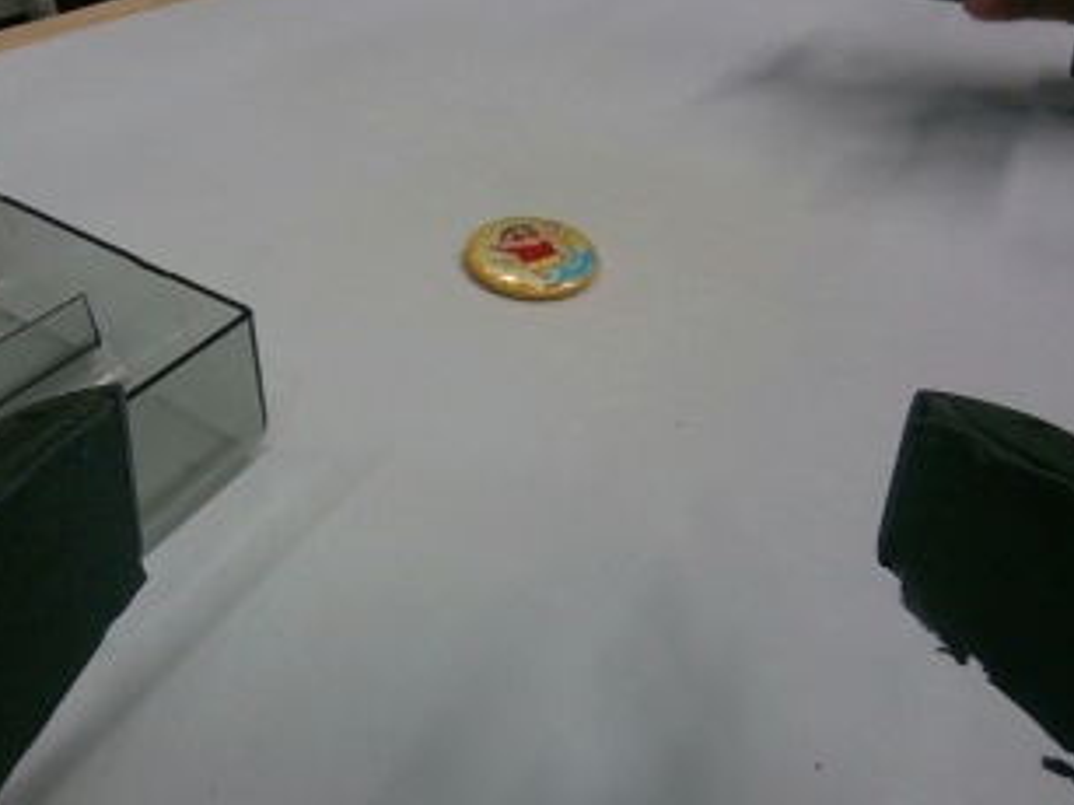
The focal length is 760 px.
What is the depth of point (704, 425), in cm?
20.3
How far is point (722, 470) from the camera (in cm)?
19.1
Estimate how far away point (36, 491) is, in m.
0.07
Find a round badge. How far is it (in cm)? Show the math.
Pixel: (526, 253)
Endpoints: (467, 259), (596, 259)
Size in the image = 596 - 467 = 129 px
True size ≈ 4.3 cm
Depth = focal length * true size / size in the image = 760 * 4.3 / 129 = 25.3 cm
